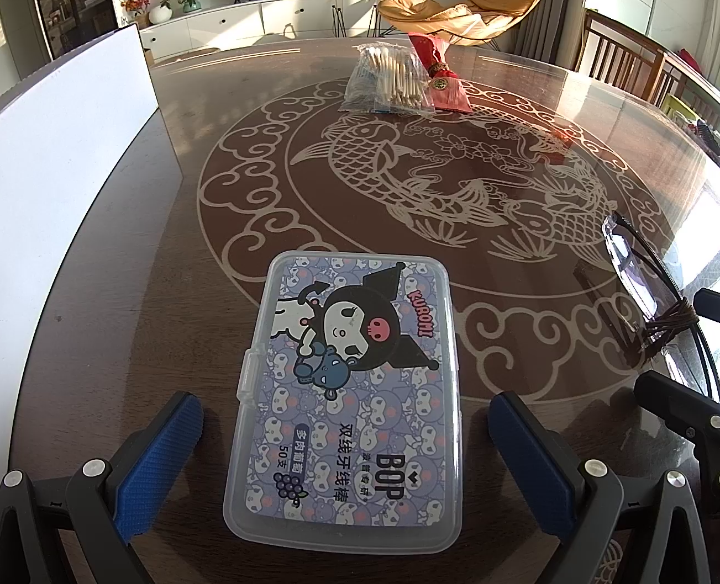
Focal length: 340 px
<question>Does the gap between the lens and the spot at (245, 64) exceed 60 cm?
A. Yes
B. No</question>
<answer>B</answer>
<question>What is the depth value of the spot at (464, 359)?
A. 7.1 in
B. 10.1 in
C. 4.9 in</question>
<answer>C</answer>
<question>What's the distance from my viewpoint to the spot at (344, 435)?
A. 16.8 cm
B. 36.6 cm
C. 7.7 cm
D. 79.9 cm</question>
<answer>C</answer>
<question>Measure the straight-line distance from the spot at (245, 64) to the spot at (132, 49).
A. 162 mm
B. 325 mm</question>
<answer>A</answer>
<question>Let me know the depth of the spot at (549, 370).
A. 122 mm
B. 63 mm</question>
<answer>A</answer>
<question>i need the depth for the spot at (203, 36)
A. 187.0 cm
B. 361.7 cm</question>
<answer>A</answer>
